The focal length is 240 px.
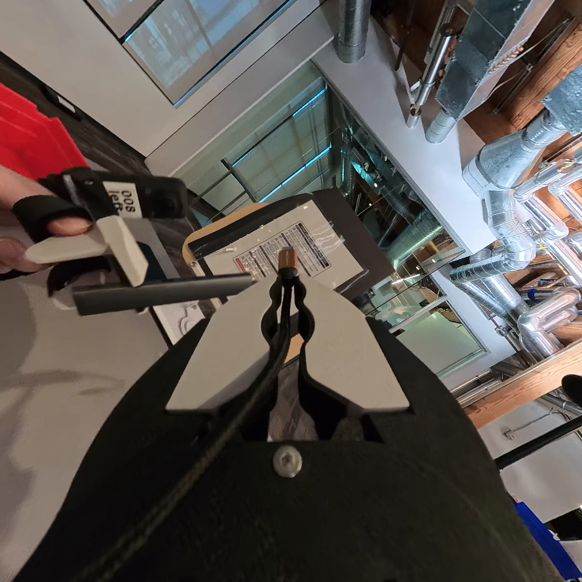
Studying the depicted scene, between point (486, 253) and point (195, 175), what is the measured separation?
12.828 feet

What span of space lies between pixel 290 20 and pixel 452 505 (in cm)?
406.8

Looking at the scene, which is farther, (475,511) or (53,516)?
(53,516)

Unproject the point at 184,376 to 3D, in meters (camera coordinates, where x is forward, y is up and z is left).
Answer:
(0.073, -0.025, 0.032)

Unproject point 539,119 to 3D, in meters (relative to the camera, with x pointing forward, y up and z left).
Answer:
(1.689, 1.183, -1.716)

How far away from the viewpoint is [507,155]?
199.2 cm

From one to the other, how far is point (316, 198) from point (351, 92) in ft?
9.97

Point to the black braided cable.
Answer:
(277, 349)

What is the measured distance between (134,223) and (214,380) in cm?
75.0

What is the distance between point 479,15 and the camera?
1.50m

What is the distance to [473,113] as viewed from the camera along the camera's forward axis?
8.405ft

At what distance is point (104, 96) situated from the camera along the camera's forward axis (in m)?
2.37

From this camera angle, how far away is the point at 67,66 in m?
2.06

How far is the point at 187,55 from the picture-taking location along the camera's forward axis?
2538mm

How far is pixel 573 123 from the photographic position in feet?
4.90

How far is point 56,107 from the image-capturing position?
6.929ft

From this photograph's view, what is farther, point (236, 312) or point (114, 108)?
point (114, 108)

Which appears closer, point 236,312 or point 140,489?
point 140,489
